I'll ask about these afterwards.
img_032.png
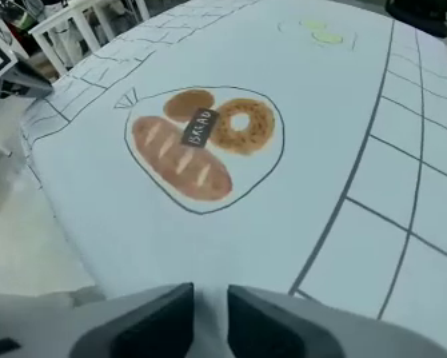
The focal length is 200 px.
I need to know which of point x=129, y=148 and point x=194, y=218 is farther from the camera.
point x=129, y=148
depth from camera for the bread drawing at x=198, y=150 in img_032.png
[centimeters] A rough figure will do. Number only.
15
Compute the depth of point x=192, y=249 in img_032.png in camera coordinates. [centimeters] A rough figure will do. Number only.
11
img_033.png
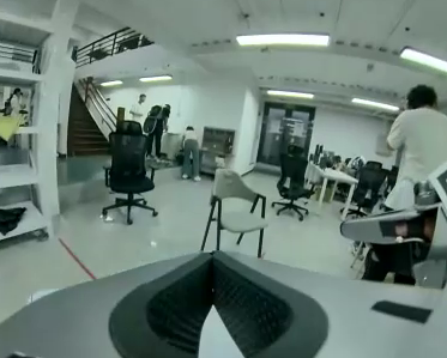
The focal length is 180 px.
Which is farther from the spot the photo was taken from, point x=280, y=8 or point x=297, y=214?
point x=297, y=214
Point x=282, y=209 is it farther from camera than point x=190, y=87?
no
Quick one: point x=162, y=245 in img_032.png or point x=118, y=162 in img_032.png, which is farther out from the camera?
point x=118, y=162 in img_032.png
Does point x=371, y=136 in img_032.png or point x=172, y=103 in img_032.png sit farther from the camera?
point x=172, y=103 in img_032.png
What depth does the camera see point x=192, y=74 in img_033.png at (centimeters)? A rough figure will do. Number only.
433
